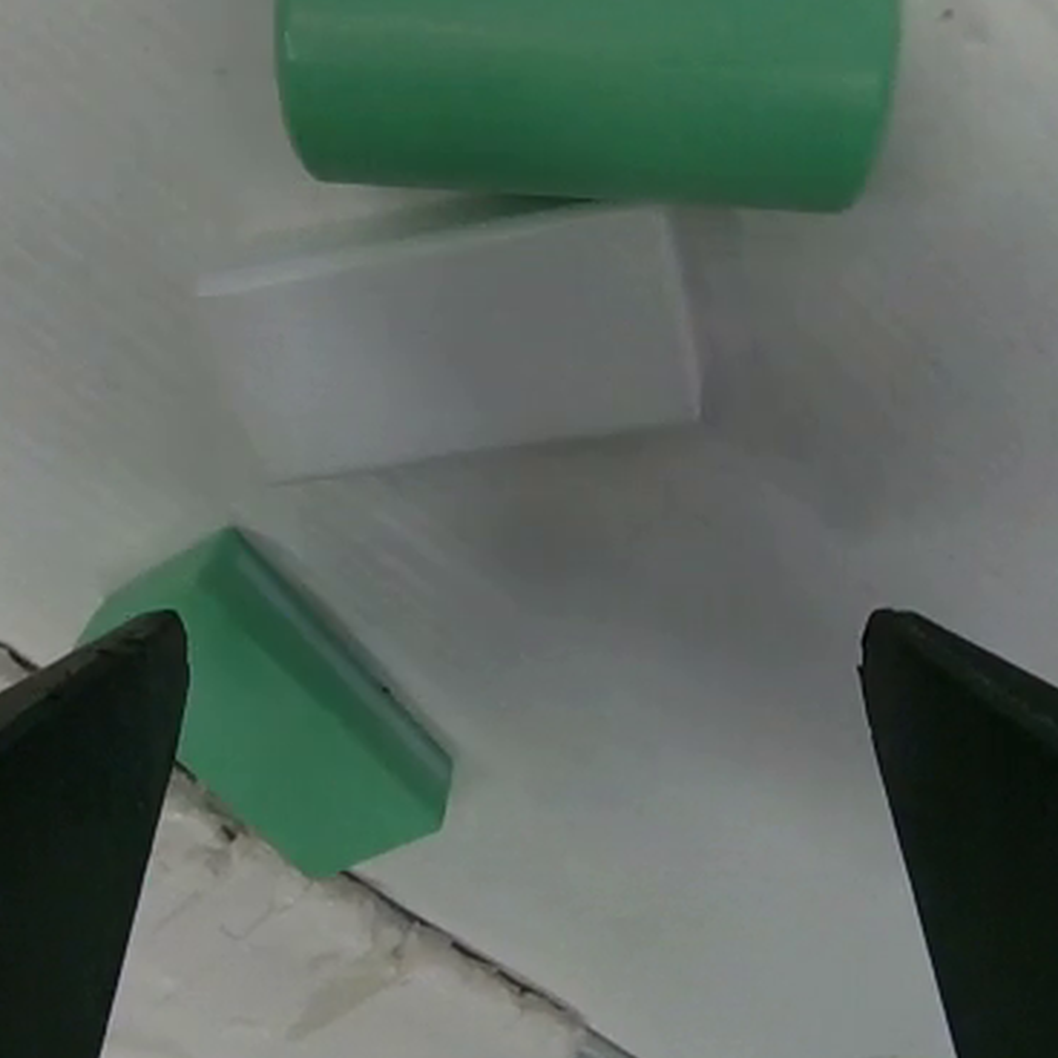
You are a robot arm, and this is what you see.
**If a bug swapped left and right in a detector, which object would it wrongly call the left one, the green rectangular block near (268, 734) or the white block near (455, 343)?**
the white block

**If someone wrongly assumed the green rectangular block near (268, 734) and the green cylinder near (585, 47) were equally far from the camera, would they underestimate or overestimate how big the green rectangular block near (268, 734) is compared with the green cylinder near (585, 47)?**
underestimate

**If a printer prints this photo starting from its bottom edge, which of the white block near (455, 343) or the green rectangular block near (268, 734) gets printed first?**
the green rectangular block

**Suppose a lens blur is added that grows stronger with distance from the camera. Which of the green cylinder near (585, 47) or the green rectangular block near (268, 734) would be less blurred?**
the green cylinder

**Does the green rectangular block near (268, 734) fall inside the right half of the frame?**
no

